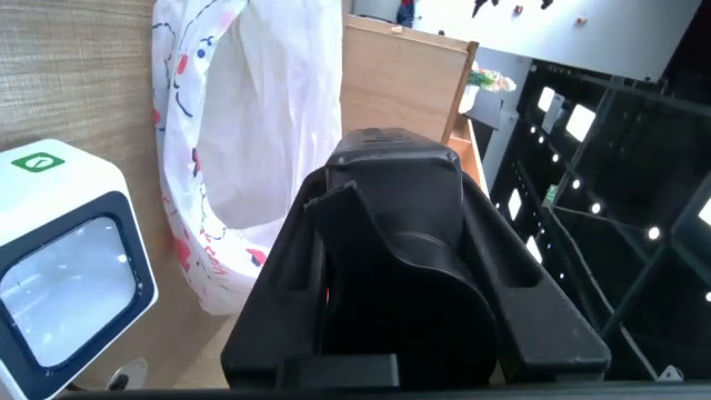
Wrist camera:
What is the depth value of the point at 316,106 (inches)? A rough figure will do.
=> 16 inches
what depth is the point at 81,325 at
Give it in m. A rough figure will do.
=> 0.21 metres
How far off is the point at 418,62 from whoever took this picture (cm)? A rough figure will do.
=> 74 centimetres
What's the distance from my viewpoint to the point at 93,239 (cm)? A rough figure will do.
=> 21 centimetres
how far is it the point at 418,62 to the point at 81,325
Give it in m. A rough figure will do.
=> 0.71 metres
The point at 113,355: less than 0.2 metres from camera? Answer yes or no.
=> no
